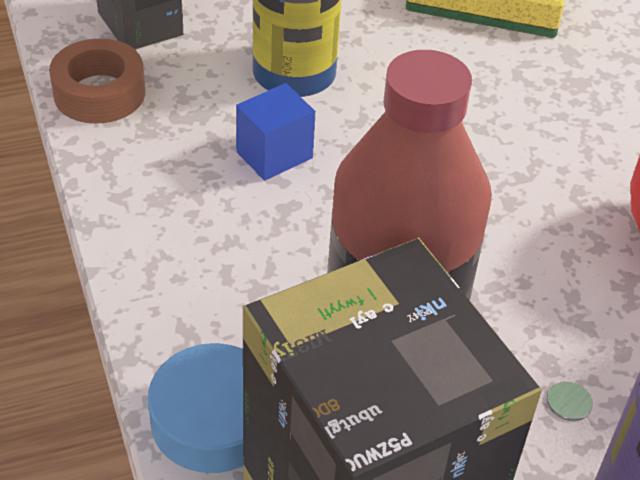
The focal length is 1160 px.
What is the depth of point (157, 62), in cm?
68.3
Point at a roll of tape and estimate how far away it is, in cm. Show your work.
Pixel: (97, 97)
Endpoints: (52, 87), (143, 74)
Apparent span = √((143 − 52)² + (87 − 74)²) = 92 px
Actual span ≈ 5.0 cm
Distance = focal length × actual span / apparent span = 1160 × 5.0 / 92 = 63.0 cm
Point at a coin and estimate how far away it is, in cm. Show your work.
Pixel: (569, 401)
Endpoints: (547, 401), (592, 401)
Apparent span = 592 − 547 = 45 px
Actual span ≈ 2.1 cm
Distance = focal length × actual span / apparent span = 1160 × 2.1 / 45 = 54.1 cm
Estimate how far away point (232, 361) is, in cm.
51.3
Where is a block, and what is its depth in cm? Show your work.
Pixel: (275, 131)
Endpoints: (259, 94), (291, 167)
Apparent span = √((291 − 259)² + (167 − 94)²) = 80 px
Actual span ≈ 4.3 cm
Distance = focal length × actual span / apparent span = 1160 × 4.3 / 80 = 62.4 cm
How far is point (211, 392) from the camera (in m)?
0.50
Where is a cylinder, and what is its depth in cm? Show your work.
Pixel: (199, 408)
Endpoints: (195, 345), (195, 470)
Apparent span = 470 − 345 = 125 px
Actual span ≈ 5.6 cm
Distance = focal length × actual span / apparent span = 1160 × 5.6 / 125 = 52.0 cm
